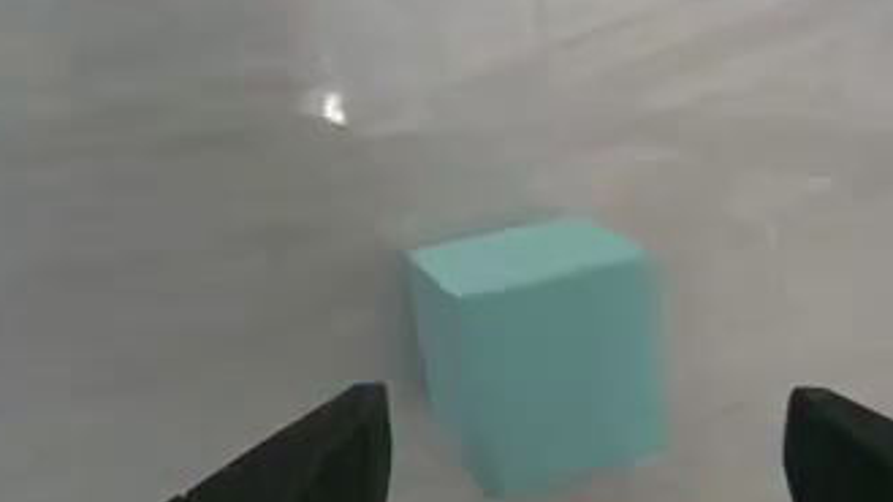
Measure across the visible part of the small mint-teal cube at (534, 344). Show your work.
True span ≈ 3.9 cm
Edges: (519, 226), (552, 487)
Span in the image = √((552 − 519)² + (487 − 226)²) = 263 px
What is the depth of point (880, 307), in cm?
17.6
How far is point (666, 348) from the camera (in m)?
0.16
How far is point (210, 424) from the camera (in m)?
0.13
